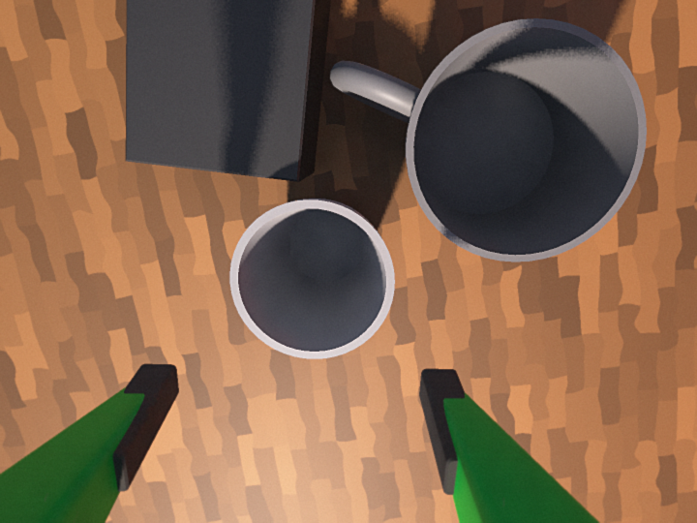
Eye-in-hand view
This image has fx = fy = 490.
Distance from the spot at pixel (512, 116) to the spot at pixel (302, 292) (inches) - 4.8 inches
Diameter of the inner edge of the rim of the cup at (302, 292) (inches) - 2.1 inches
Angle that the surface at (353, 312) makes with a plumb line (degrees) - 8 deg
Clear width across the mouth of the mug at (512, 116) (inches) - 2.9 inches
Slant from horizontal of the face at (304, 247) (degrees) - 0 deg
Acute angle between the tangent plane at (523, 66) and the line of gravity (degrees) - 6 deg
